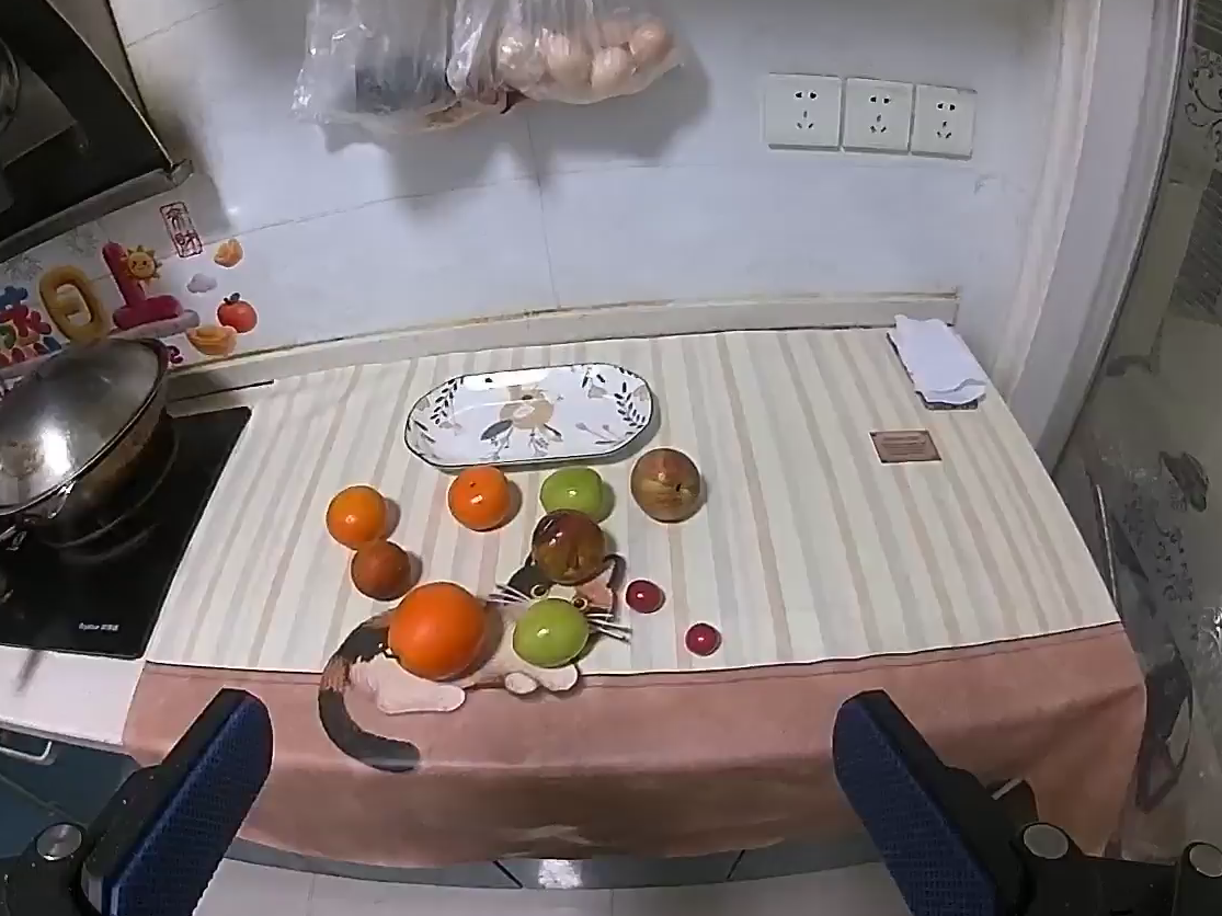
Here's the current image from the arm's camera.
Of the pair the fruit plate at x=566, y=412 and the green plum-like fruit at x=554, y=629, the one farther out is the fruit plate.
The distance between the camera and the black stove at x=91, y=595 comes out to 679 millimeters.
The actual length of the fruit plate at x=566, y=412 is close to 279 millimeters.
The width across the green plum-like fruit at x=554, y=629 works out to 61 millimeters.
